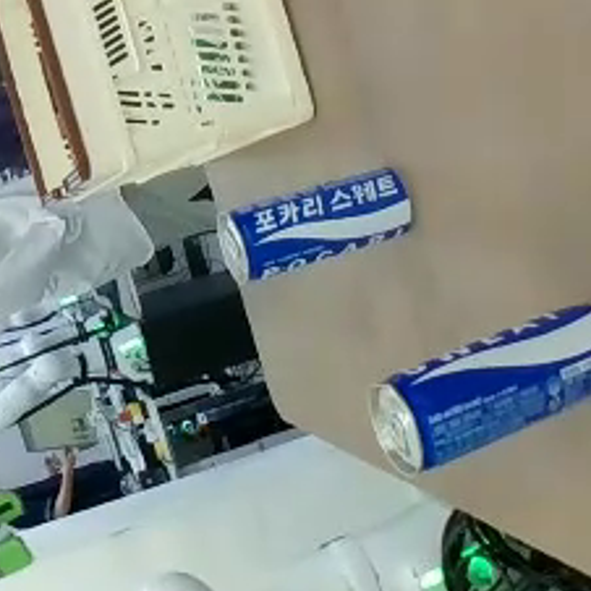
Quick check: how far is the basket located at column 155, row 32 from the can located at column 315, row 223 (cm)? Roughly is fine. 22 centimetres
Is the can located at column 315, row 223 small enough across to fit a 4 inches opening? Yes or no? Yes
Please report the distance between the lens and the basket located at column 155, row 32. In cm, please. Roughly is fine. 72 centimetres
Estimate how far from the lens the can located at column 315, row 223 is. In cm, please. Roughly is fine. 64 centimetres
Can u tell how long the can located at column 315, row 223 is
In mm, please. 139 millimetres
